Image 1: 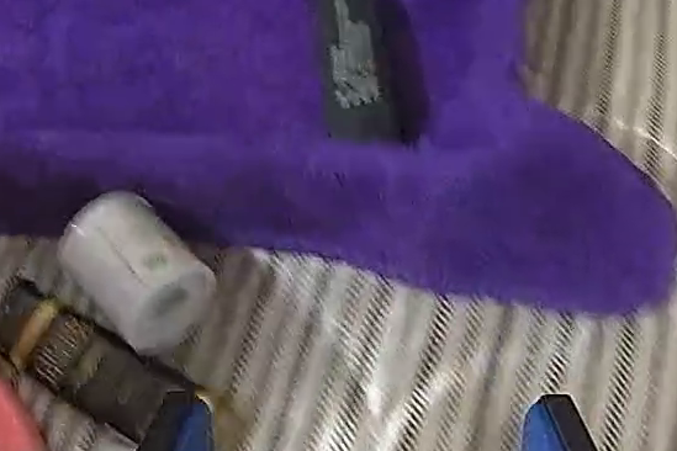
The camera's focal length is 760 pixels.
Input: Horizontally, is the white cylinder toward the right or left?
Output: left
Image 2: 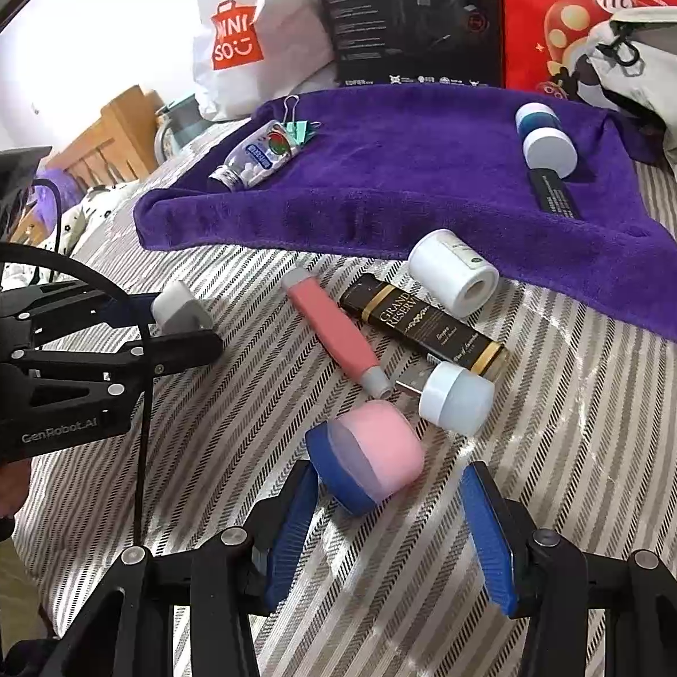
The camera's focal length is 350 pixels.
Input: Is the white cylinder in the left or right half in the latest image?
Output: right
